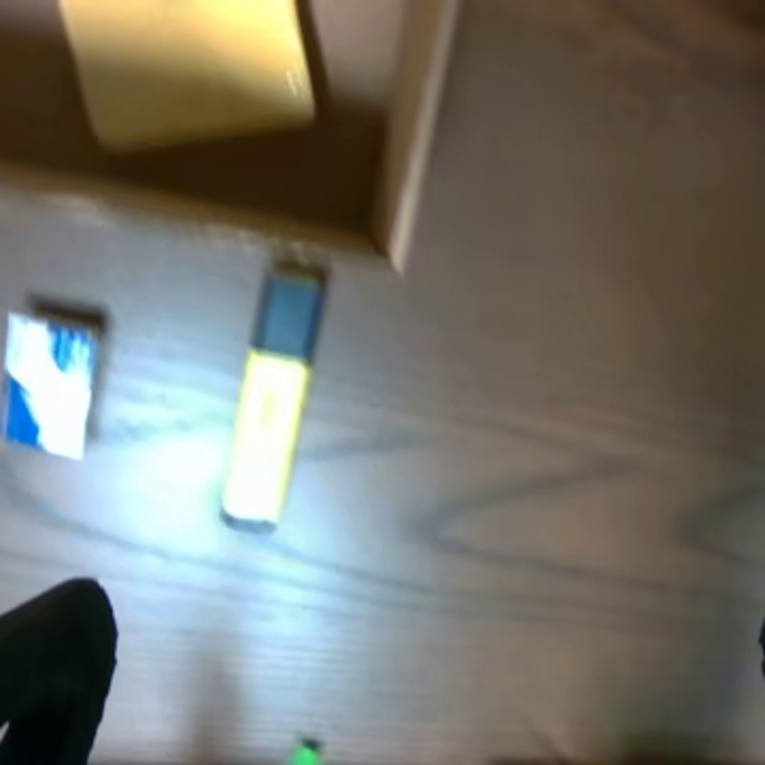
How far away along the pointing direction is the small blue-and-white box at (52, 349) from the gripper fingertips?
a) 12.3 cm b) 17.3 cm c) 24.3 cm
b) 17.3 cm
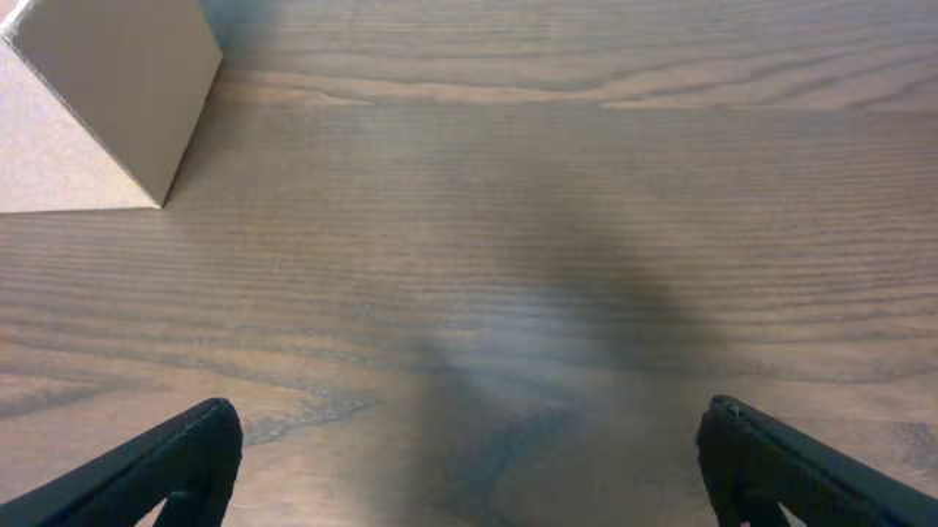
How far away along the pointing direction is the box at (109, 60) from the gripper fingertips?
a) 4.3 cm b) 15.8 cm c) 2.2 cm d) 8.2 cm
b) 15.8 cm
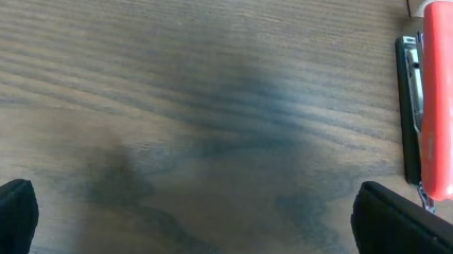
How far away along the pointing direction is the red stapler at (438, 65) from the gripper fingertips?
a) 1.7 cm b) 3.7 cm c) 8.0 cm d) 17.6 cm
c) 8.0 cm
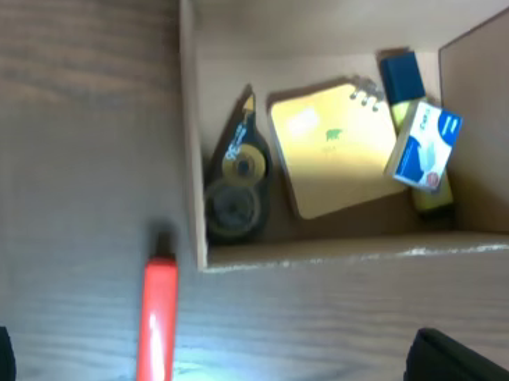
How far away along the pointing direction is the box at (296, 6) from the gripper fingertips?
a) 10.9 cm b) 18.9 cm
b) 18.9 cm
